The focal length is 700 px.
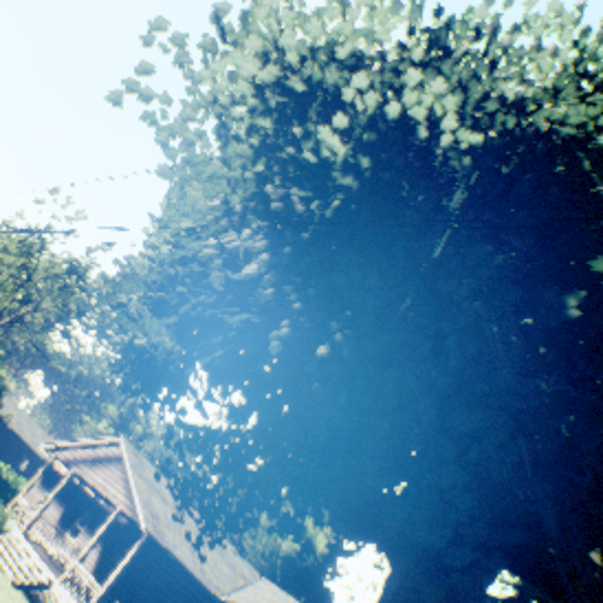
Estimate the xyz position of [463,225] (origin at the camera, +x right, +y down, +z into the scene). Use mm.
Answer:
(2406, -1236, 11517)

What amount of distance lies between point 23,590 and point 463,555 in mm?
20388

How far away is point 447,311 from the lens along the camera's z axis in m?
9.99

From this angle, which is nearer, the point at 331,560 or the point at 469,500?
the point at 469,500

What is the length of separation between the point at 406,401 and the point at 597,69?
6732 mm

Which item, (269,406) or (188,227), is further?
(188,227)

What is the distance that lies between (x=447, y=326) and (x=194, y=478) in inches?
371

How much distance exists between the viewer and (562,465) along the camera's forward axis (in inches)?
485

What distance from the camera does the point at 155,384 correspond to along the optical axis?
15.7m

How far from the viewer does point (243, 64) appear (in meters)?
10.9

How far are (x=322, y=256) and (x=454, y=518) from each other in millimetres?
4409

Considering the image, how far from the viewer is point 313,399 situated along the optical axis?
14.7m

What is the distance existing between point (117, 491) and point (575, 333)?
19.9 m

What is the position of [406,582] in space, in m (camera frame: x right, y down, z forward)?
(1.85, 5.36, 14.83)

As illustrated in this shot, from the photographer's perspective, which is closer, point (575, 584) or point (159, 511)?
point (575, 584)

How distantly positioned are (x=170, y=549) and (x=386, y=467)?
49.2ft

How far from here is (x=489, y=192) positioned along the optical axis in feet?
38.4

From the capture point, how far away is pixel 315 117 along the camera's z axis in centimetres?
1175

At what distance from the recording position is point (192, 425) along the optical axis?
56.9 ft

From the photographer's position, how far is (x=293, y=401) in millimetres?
13780

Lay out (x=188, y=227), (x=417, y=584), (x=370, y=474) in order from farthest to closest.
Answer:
(x=188, y=227)
(x=417, y=584)
(x=370, y=474)

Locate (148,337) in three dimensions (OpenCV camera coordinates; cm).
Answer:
(-357, 80, 1592)

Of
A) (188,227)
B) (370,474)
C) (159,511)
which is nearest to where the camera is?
(370,474)
